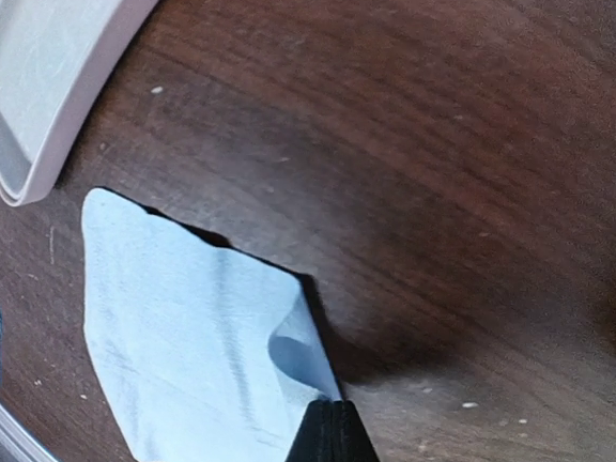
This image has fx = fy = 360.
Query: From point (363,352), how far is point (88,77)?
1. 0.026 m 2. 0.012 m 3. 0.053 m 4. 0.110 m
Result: 4
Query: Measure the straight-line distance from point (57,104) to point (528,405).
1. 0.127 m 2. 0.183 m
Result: 2
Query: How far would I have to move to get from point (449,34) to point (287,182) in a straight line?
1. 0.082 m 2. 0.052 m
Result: 2
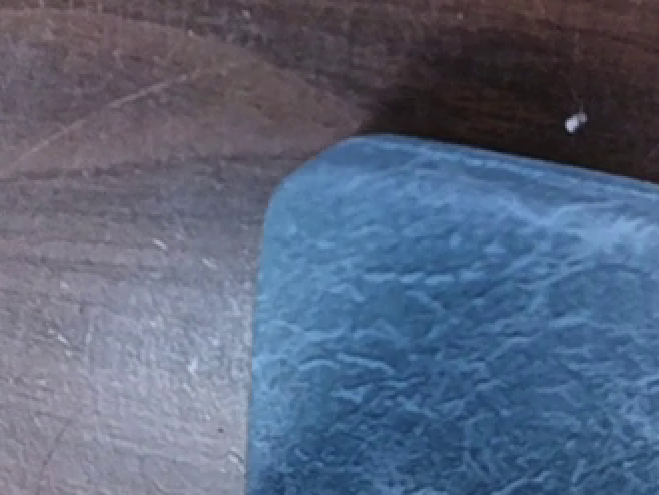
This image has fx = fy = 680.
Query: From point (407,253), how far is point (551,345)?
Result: 0.020 m
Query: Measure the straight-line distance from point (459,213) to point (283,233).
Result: 0.022 m
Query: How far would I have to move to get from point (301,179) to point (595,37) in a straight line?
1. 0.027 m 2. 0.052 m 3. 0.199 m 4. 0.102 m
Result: 2
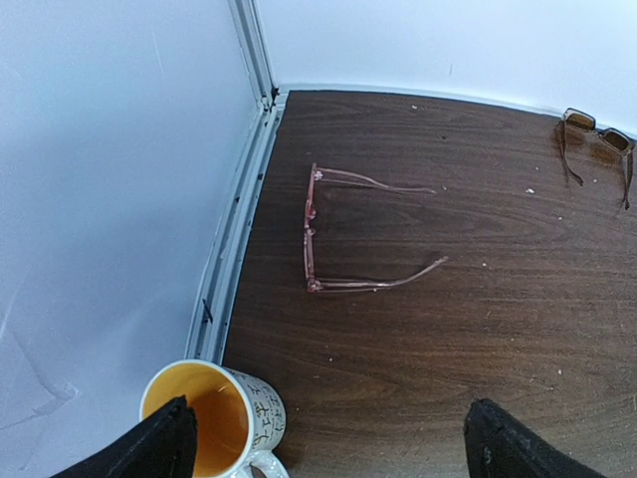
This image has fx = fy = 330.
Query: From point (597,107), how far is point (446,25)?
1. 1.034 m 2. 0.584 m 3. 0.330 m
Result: 3
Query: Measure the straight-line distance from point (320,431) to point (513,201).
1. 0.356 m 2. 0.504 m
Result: 1
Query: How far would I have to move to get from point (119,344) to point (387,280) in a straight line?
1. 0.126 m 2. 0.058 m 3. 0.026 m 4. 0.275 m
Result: 4
